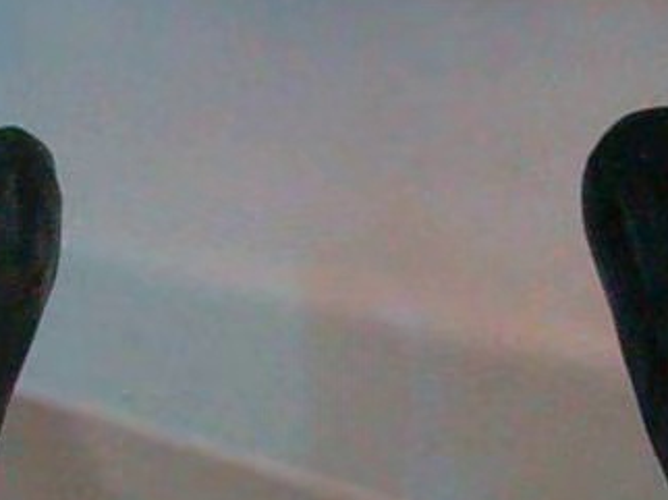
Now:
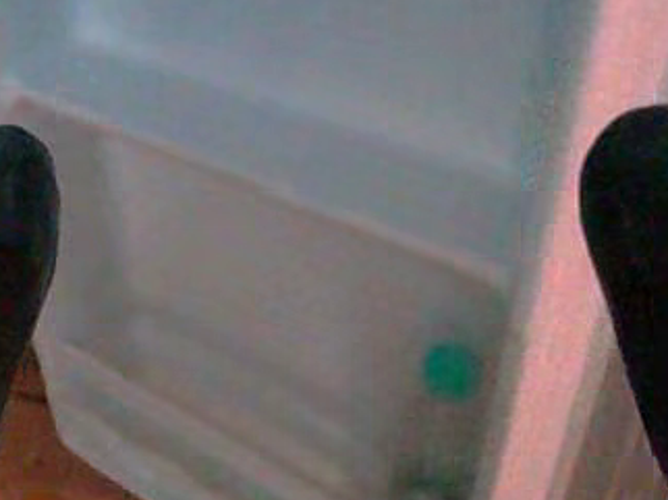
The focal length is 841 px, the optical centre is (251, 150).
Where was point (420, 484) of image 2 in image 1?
out of view
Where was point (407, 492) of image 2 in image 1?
out of view
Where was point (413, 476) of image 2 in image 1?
out of view
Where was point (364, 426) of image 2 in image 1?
out of view
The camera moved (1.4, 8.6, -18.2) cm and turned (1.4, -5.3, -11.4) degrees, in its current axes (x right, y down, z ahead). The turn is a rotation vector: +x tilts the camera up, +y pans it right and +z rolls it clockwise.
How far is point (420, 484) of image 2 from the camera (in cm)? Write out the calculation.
Match in image 1: out of view, so can't triangulate
Depth ≈ 51.7 cm
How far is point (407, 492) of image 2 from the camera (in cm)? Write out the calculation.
Match in image 1: out of view, so can't triangulate
Depth ≈ 52.0 cm
